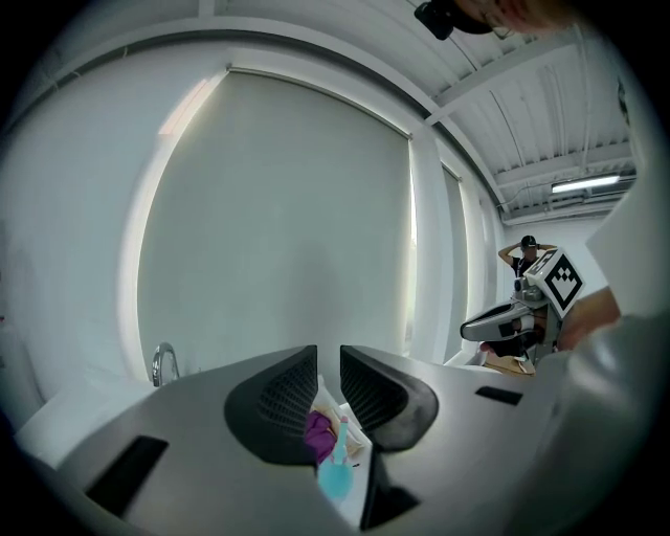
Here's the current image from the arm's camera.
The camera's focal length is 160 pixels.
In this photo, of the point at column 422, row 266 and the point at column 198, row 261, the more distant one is the point at column 422, row 266.
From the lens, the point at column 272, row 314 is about 25 in away.
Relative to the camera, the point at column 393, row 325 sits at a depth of 37 in.
